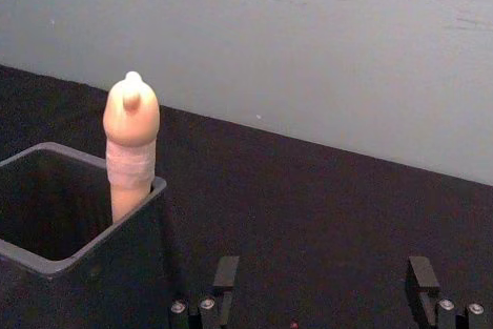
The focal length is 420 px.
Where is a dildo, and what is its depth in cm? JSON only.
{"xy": [129, 148], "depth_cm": 12.9}
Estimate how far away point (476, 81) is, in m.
0.366
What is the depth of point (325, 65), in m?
0.410
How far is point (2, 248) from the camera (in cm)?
12.1
